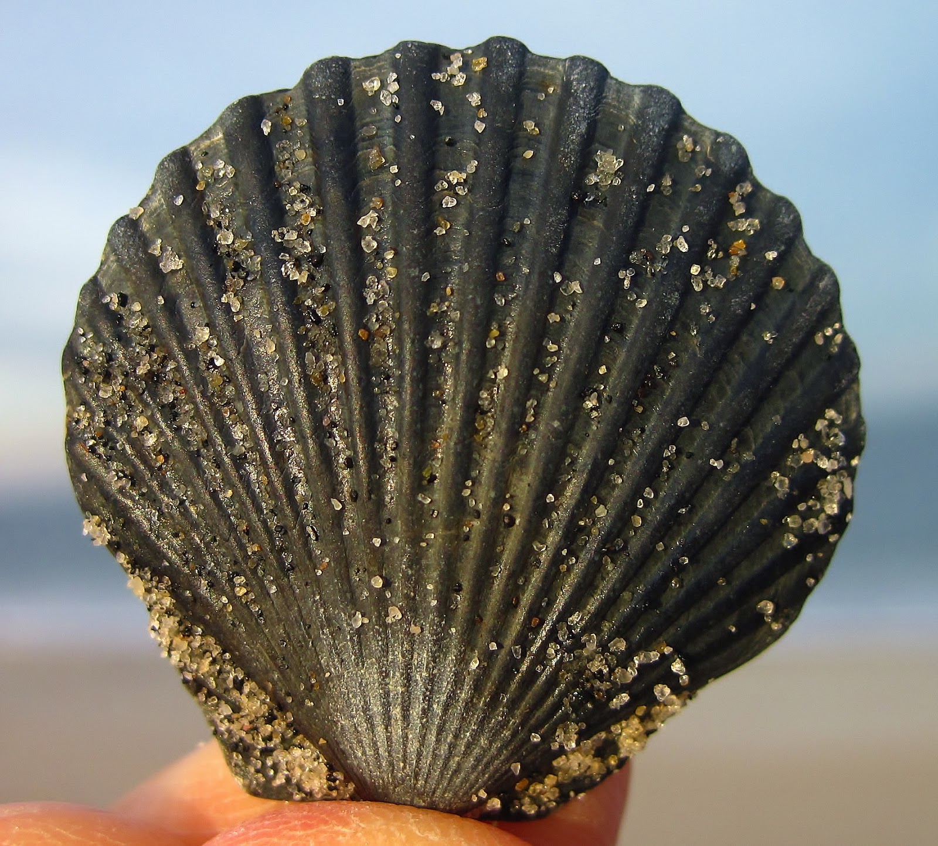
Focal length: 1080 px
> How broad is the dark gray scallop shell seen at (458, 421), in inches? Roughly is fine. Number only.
2
